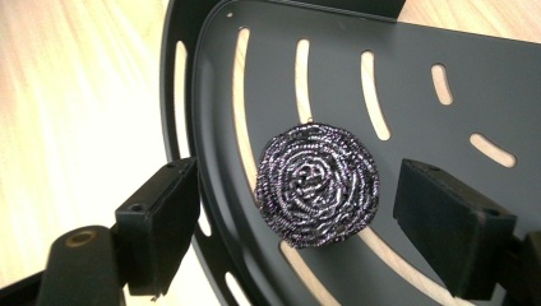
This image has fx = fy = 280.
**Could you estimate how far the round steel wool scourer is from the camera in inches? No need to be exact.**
About 5 inches

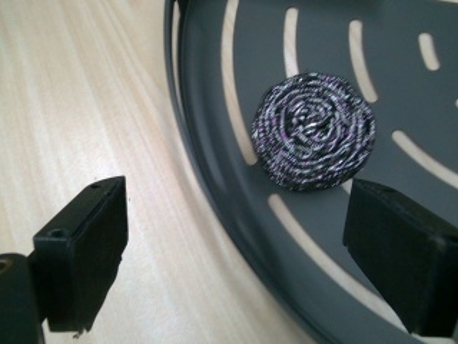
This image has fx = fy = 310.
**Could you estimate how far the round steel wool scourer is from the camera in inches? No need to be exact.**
About 6 inches

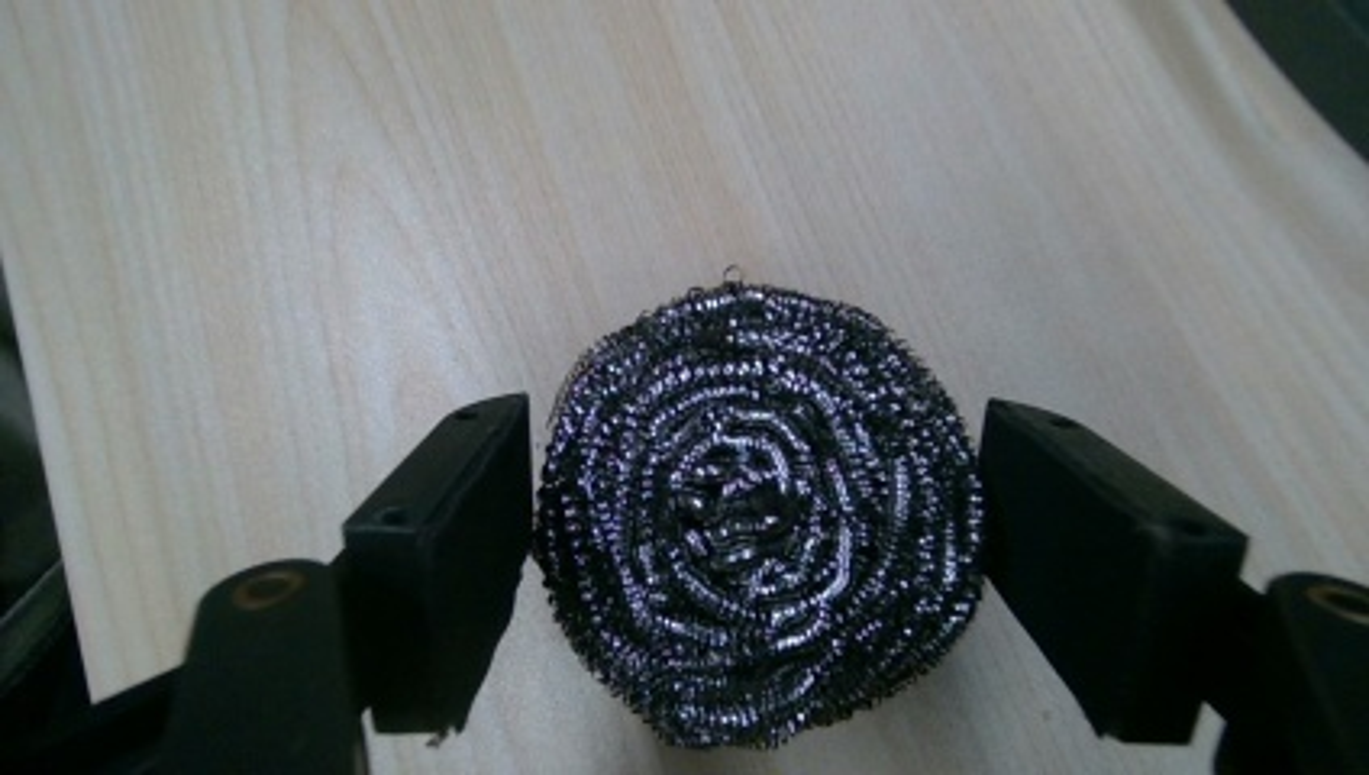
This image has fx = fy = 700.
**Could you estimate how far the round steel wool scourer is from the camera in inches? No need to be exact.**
About 3 inches

